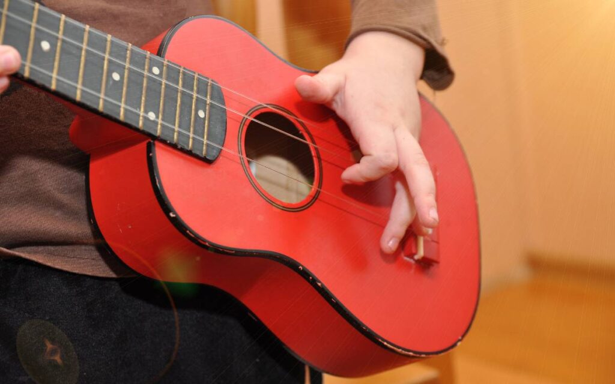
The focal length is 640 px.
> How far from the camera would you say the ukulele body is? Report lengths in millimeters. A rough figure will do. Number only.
339
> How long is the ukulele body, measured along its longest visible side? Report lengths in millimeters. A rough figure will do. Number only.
246
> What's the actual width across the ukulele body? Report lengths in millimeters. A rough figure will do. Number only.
151
